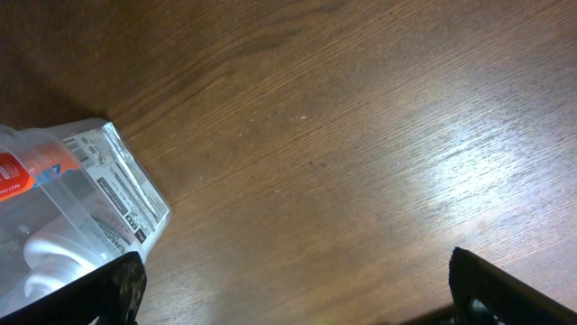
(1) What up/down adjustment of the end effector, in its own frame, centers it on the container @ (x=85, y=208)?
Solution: 3.0 centimeters down
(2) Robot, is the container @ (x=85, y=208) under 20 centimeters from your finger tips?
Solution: Yes
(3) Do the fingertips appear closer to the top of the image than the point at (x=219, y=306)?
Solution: Yes
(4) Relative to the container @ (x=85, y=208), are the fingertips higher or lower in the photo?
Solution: Lower
